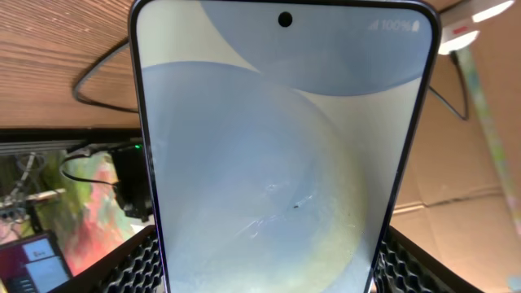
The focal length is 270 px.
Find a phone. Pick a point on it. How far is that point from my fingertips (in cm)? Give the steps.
Where the fingertips would meet: pixel (258, 240), depth ≈ 9.5 cm
Phone: pixel (281, 82), depth ≈ 6.9 cm
Ahead = object depth - fingertip depth = 6.9 - 9.5 = -2.6 cm
Right of the fingertips ≈ 0.6 cm
Down from the fingertips ≈ -5.0 cm
Total distance = √(ahead² + right² + down²) = √((-2.6)² + 0.6² + (-5.0)²) = 5.7 cm
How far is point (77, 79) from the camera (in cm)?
26.6
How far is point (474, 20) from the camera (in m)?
0.405
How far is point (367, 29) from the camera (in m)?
0.063
